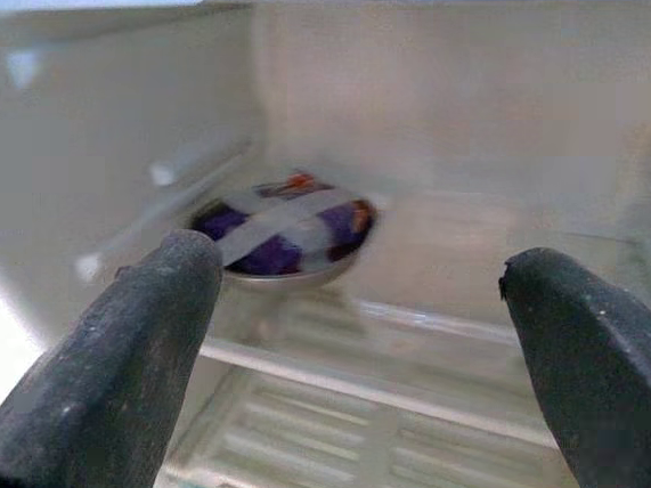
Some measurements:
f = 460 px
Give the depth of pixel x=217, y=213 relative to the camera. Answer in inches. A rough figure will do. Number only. 15
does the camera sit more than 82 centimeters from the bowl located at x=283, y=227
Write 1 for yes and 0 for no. 0
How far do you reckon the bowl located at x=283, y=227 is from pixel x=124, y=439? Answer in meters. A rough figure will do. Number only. 0.30
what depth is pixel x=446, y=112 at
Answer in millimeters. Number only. 401
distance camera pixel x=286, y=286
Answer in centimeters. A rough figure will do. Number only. 32
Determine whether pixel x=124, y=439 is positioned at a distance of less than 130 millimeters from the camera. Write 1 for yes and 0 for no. 1
